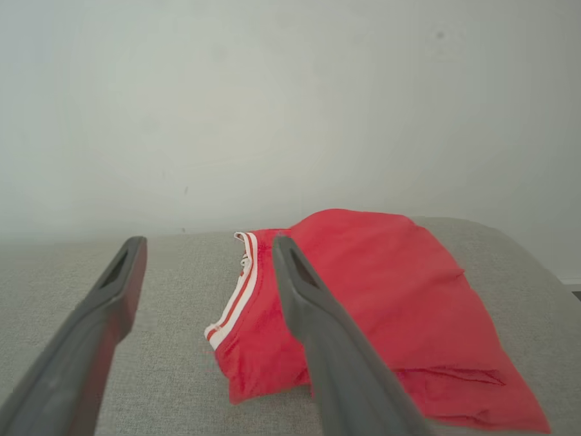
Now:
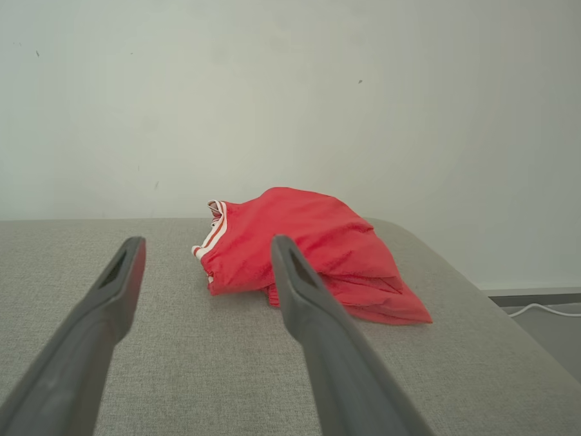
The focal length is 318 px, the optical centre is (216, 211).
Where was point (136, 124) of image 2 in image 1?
[158, 121]
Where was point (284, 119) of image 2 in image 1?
[338, 95]
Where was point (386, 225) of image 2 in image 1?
[481, 233]
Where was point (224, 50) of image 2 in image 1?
[253, 15]
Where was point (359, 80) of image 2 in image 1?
[445, 31]
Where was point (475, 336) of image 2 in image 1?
out of view
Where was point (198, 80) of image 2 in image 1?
[223, 59]
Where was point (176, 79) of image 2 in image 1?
[196, 61]
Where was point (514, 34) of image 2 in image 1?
out of view
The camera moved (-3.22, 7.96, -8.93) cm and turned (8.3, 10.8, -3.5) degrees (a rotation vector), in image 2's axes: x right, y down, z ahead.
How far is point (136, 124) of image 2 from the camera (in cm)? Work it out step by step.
In image 1: (158, 121)
Lens distortion: small
With the camera's turn undone = (158, 121) rotated by (-8.3, -10.8, 3.5) degrees = (100, 161)
Disparity in y = 161 - 124 = 37 px
Pixels from centre = 161 - 211 = -50 px
Depth = (focal length * move down - pixels from centre * move ahead) / disparity = (318 * 7.96 - (-50) * (-8.93)) / 37 = (2531.28 - 446.5) / 37 = 2084.78 / 37 = 56.3 cm
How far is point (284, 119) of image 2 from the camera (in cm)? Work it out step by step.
In image 1: (338, 95)
Lens distortion: small
With the camera's turn undone = (338, 95) rotated by (-8.3, -10.8, 3.5) degrees = (275, 155)
Disparity in y = 155 - 119 = 36 px
Pixels from centre = 155 - 211 = -56 px
Depth = (focal length * move down - pixels from centre * move ahead) / disparity = (318 * 7.96 - (-56) * (-8.93)) / 36 = (2531.28 - 500.08) / 36 = 2031.2 / 36 = 56.4 cm
